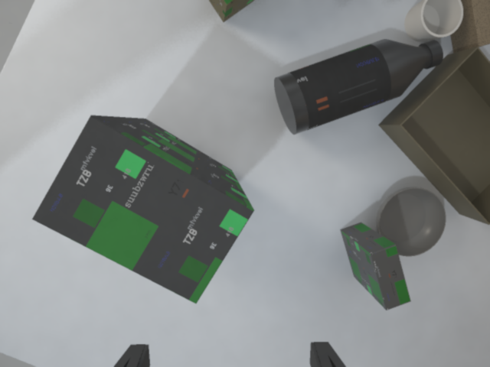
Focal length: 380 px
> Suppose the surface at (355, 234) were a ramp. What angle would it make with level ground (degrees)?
90
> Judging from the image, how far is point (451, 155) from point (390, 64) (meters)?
0.175
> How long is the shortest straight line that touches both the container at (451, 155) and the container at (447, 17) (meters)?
0.027
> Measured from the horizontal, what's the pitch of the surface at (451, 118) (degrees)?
0
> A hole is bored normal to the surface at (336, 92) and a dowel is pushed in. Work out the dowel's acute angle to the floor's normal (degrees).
5
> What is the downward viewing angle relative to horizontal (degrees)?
79
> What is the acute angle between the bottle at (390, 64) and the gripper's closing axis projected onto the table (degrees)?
19
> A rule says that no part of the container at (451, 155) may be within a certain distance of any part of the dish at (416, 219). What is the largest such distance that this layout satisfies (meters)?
0.014
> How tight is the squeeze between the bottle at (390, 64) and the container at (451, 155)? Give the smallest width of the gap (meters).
0.011
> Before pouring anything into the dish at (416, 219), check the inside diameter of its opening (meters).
0.088
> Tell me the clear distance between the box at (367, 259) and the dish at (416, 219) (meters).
0.010
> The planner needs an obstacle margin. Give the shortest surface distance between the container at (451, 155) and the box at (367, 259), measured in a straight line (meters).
0.102
